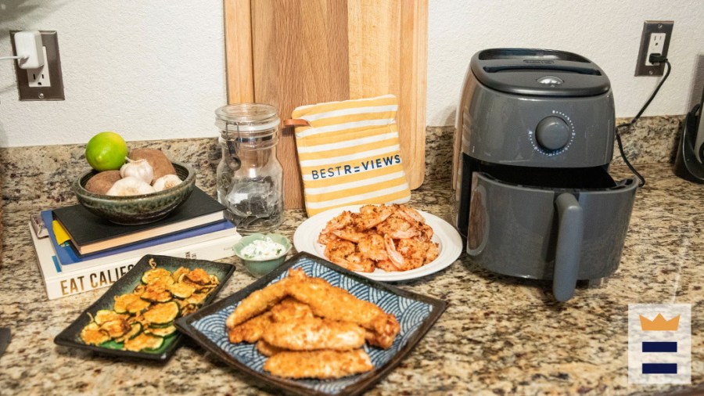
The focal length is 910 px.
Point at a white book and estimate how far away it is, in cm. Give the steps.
Position in the image: (116, 267)
Edges: (42, 275), (241, 237)
Size in the image = sqrt((241 - 42)**2 + (275 - 237)**2) = 203 px
Real size ~ 25.9 cm
Distance = focal length * real size / size in the image = 910 * 25.9 / 203 = 116.1 cm
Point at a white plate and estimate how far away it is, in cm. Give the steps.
Position in the image: (432, 221)
Edges: (293, 235), (461, 252)
Size in the image = sqrt((461 - 293)**2 + (252 - 235)**2) = 169 px
Real size ~ 23.4 cm
Distance = focal length * real size / size in the image = 910 * 23.4 / 169 = 126.0 cm
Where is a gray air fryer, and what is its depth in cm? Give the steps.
Position in the image: (540, 168)
Edges: (519, 48), (563, 300)
Size in the image = sqrt((563 - 519)**2 + (300 - 48)**2) = 256 px
Real size ~ 31.4 cm
Distance = focal length * real size / size in the image = 910 * 31.4 / 256 = 111.6 cm
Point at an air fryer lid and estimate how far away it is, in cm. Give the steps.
Position in the image: (538, 72)
Edges: (469, 63), (607, 80)
Size in the image = sqrt((607 - 469)**2 + (80 - 63)**2) = 139 px
Real size ~ 17.7 cm
Distance = focal length * real size / size in the image = 910 * 17.7 / 139 = 115.9 cm
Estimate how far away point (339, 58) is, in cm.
139.8
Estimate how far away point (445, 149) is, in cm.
153.9
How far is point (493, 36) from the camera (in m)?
1.51
